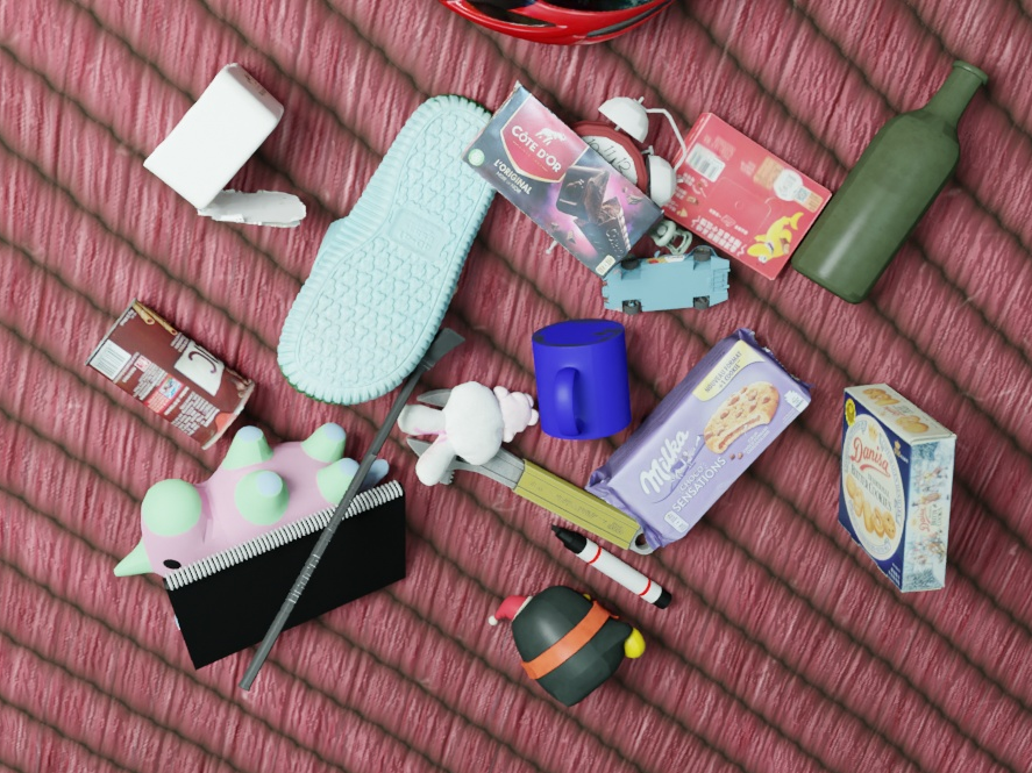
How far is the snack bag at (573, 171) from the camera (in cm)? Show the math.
Edge pixels: (490, 119), (633, 246)
True size across the view ≈ 15.1 cm
Apparent size = √((633 - 490)² + (246 - 119)²) = 191 px
Focal length ≈ 1070 px
Distance from the camera = focal length · true size / apparent size = 1070 · 15.1 / 191 = 84.6 cm
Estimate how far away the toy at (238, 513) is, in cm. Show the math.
Edge pixels: (113, 573), (357, 461)
True size across the view ≈ 23.3 cm
Apparent size = √((357 - 113)² + (573 - 461)²) = 268 px
Distance from the camera = focal length · true size / apparent size = 1070 · 23.3 / 268 = 93.0 cm
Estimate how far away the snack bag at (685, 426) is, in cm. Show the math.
Edge pixels: (776, 357), (627, 514)
True size across the view ≈ 19.6 cm
Apparent size = √((776 - 627)² + (514 - 357)²) = 216 px
Distance from the camera = focal length · true size / apparent size = 1070 · 19.6 / 216 = 97.1 cm
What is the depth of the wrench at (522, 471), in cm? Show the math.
Edge pixels: (421, 394), (647, 554)
True size across the view ≈ 25.6 cm
Apparent size = √((647 - 421)² + (554 - 394)²) = 277 px
Distance from the camera = focal length · true size / apparent size = 1070 · 25.6 / 277 = 98.9 cm
